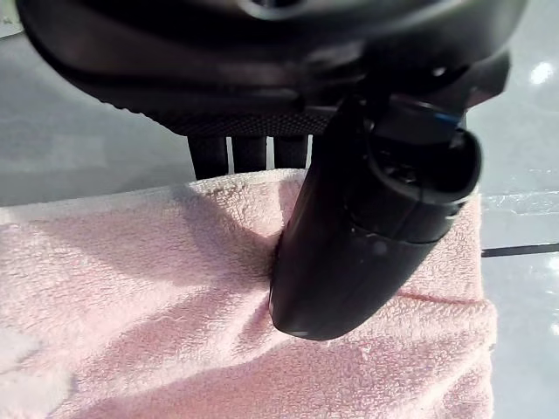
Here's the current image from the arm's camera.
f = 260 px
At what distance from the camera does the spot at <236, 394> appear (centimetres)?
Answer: Approx. 10.7 centimetres.
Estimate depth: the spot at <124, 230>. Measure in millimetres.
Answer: Approx. 86 millimetres.
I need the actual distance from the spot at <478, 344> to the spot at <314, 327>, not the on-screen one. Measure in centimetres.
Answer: Approx. 8.3 centimetres.
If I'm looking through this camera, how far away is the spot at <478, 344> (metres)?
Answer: Approx. 0.115 metres.
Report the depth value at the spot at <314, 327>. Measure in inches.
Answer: Approx. 3.2 inches.
